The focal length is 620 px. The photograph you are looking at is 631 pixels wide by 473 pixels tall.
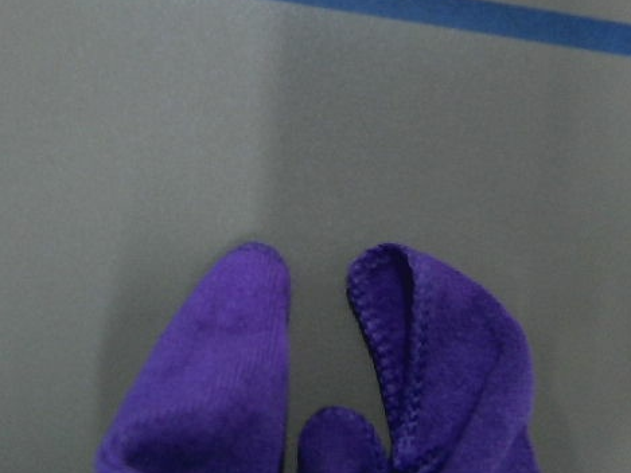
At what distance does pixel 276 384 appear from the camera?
0.155 m

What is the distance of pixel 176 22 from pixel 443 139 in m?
0.085

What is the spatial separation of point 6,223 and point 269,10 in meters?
0.097

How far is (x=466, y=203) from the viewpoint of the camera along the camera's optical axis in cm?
18.4

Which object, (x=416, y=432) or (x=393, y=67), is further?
(x=393, y=67)

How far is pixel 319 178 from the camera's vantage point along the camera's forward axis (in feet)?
0.595

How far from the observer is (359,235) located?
0.598 feet

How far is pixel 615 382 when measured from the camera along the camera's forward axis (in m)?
0.187

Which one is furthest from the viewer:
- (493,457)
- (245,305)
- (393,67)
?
(393,67)

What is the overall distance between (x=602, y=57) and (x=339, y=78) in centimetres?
8.0

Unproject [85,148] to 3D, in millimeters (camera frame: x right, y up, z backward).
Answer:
(-66, 25, -177)

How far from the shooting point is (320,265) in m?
0.181

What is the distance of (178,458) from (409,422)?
0.186ft

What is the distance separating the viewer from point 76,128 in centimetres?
17.7

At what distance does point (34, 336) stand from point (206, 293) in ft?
0.174

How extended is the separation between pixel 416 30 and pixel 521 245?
7.1 cm

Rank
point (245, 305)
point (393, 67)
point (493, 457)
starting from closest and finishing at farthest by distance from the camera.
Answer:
point (493, 457) → point (245, 305) → point (393, 67)

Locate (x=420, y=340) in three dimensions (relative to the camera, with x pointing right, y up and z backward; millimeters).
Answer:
(27, -27, -162)

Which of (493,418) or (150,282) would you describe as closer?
(493,418)

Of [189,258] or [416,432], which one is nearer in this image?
[416,432]

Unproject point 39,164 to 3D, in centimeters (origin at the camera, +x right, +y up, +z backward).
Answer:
(-7.8, 2.1, -17.6)

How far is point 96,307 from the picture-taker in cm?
17.7

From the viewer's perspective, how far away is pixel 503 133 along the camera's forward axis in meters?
0.185
